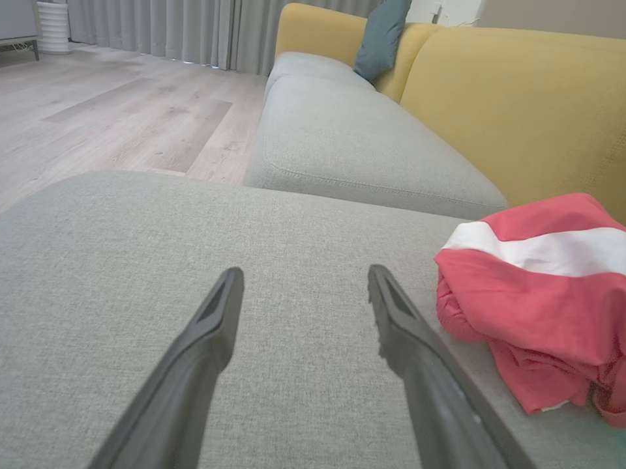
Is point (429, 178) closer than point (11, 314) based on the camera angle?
No

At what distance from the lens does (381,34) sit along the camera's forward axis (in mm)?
1706

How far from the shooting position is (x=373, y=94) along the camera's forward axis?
1.376 m

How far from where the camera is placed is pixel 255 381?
0.190 meters

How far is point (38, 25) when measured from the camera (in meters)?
2.188

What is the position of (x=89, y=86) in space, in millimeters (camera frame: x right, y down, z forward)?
(-1369, -909, 1909)

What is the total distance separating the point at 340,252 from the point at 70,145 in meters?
1.388

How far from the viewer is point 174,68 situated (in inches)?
113.73

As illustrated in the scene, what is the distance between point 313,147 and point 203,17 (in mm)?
3317

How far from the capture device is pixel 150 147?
1.348 meters

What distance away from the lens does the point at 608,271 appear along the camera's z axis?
188 mm

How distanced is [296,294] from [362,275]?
0.069 metres

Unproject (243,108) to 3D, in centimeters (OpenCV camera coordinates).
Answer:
(-47.3, -85.9, 218.9)

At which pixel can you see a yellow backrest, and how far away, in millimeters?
(538, 111), 713 millimeters

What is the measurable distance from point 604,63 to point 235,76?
120.40 inches

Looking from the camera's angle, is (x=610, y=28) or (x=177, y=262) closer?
(x=177, y=262)

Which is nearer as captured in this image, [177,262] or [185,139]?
[177,262]

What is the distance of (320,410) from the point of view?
183 millimetres
